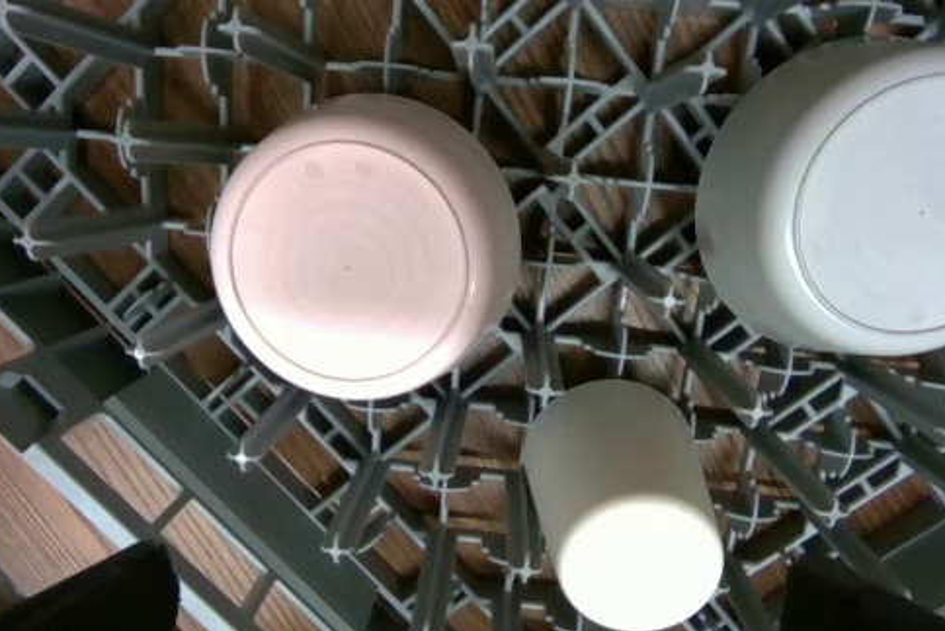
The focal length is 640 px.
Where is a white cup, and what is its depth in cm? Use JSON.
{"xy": [617, 481], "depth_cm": 21.6}
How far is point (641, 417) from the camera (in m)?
0.25
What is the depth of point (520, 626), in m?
0.33
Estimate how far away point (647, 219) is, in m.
0.29
